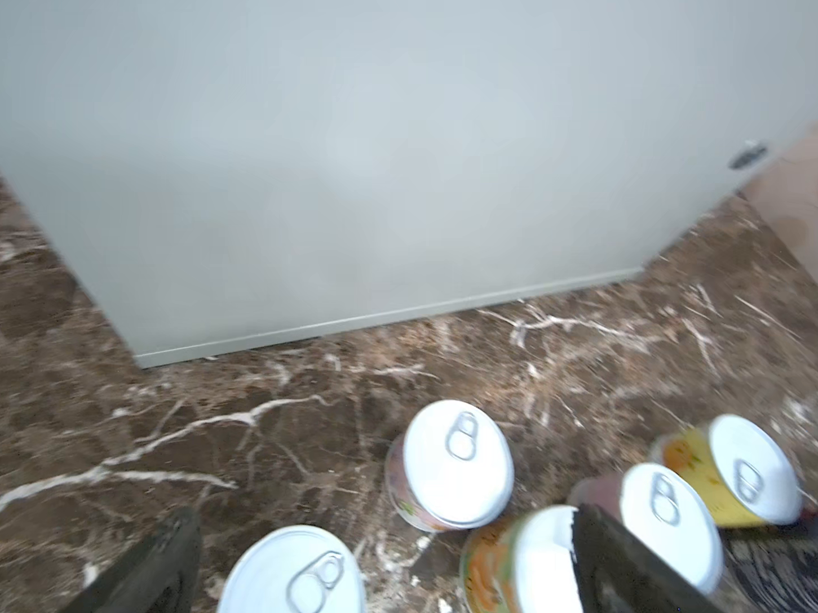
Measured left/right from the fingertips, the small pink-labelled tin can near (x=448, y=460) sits 44 millimeters right.
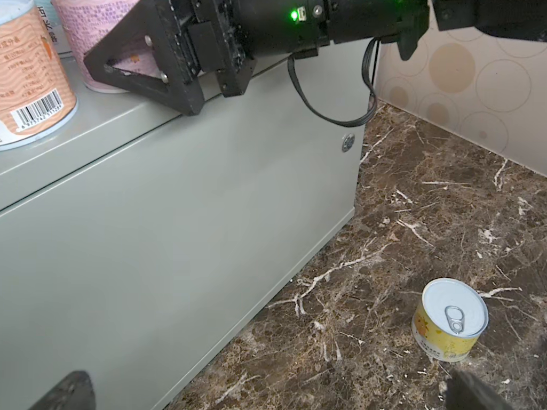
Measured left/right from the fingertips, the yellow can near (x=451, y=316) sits 223 millimeters right.
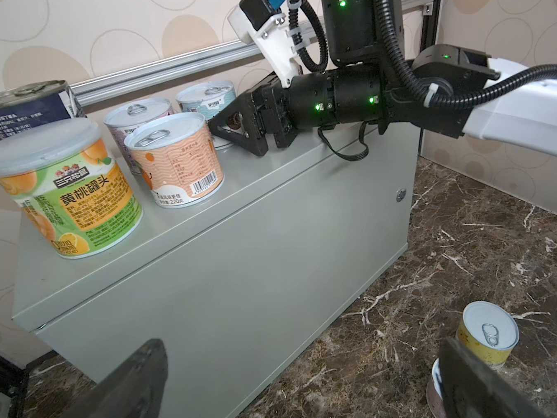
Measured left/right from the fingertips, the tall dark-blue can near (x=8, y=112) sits 244 millimeters left.
